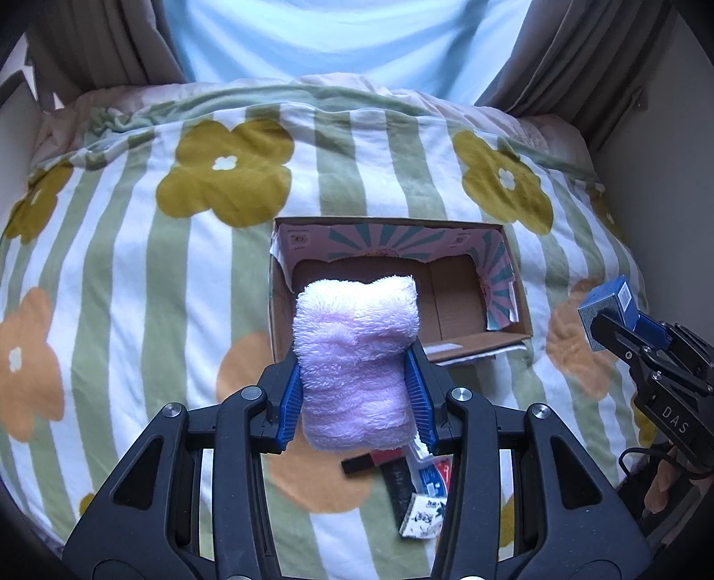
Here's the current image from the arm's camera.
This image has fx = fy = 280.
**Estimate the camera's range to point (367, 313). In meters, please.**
0.104

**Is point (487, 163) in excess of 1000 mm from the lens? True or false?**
False.

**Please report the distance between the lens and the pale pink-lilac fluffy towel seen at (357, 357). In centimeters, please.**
10.2

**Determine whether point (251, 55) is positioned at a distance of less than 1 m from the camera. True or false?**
True.

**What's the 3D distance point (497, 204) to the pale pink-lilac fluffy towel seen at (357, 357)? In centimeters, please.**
50.0

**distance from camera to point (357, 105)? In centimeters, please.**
49.6

